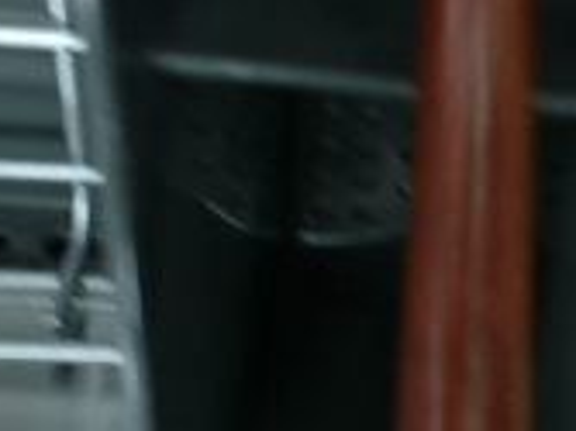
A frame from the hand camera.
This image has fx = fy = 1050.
Depth-wise, which is further back, the surface at (539, 5) or the surface at (101, 46)?
[1] the surface at (539, 5)
[2] the surface at (101, 46)
Answer: [1]
From the viewpoint of this shot, is the surface at (543, 370) under 6.9 centimeters away?
[1] No
[2] Yes
Answer: [1]
By what amount is the surface at (170, 325) deeper than the surface at (405, 53) (centimetres)?
Answer: 2.3 centimeters.
How far from the camera would you say the surface at (29, 387) is?
[1] 10.2 centimeters
[2] 37.9 centimeters
[3] 5.3 centimeters
[4] 19.7 centimeters
Answer: [4]
How far from the camera would you say the surface at (360, 1) is?
[1] 9.2 centimeters
[2] 12.9 centimeters
Answer: [1]
Estimate how far the surface at (170, 325) lies from the surface at (543, 370) in the physical scene.
[1] 12.6 centimeters
[2] 25.3 centimeters
[3] 6.2 centimeters
Answer: [3]
